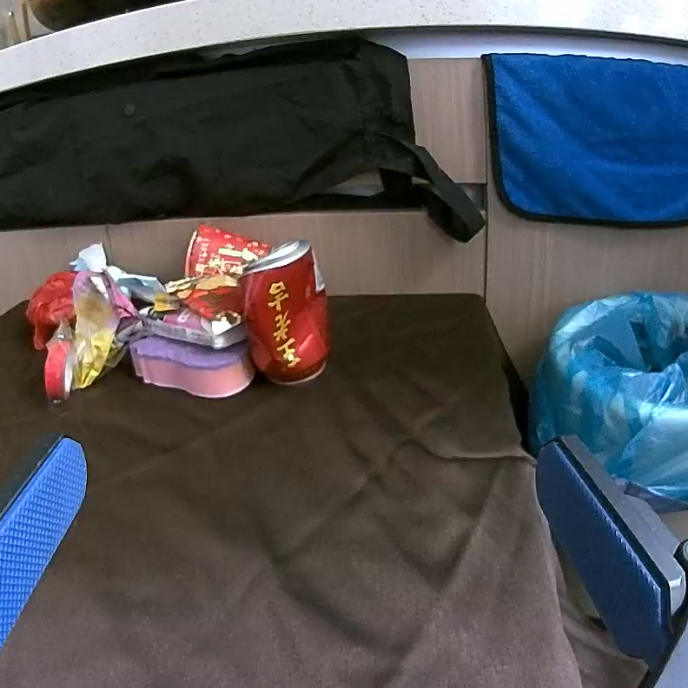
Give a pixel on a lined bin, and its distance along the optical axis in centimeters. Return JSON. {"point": [657, 395], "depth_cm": 34.0}
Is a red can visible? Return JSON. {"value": true}
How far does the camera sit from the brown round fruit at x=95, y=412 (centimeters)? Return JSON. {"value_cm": null}
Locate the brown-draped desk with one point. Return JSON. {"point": [266, 517]}
